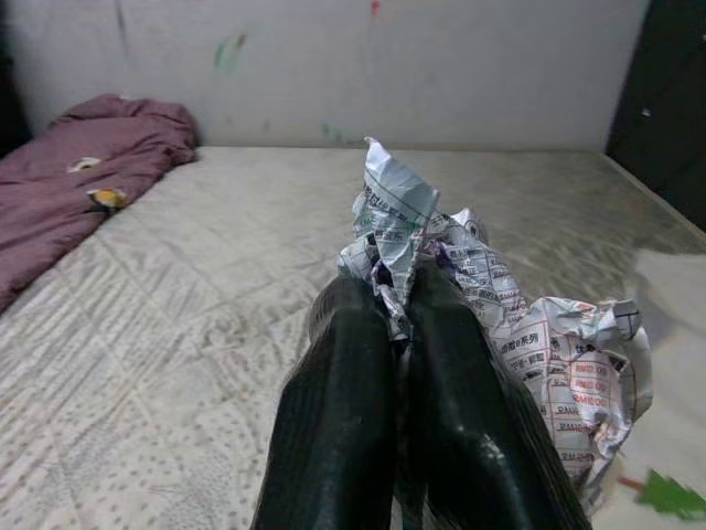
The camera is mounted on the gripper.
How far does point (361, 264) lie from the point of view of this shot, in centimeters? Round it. It's roughly 8 cm from the lens.
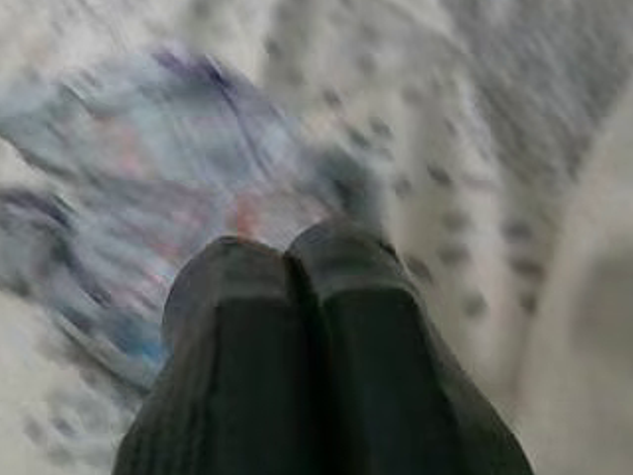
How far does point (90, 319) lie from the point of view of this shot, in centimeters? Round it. It's roughly 18 cm from the lens.
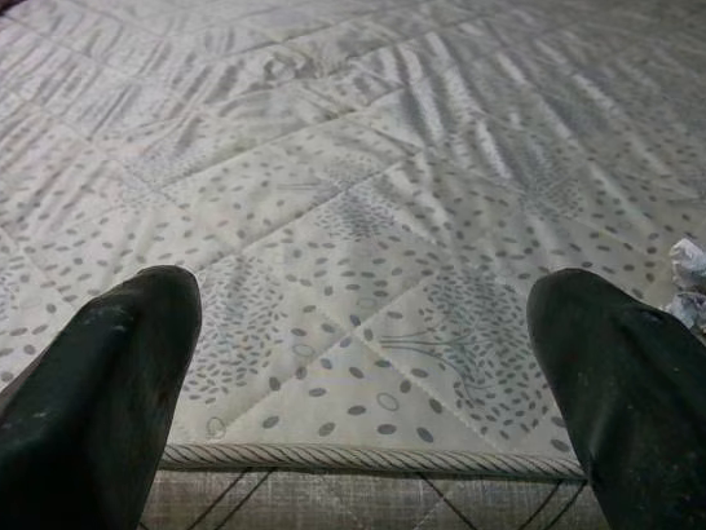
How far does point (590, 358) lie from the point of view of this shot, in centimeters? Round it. It's roughly 8 cm from the lens.
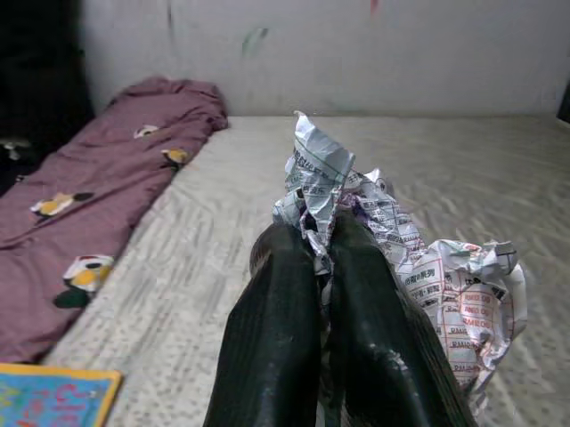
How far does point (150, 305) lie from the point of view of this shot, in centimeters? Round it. It's roughly 61 cm from the lens.
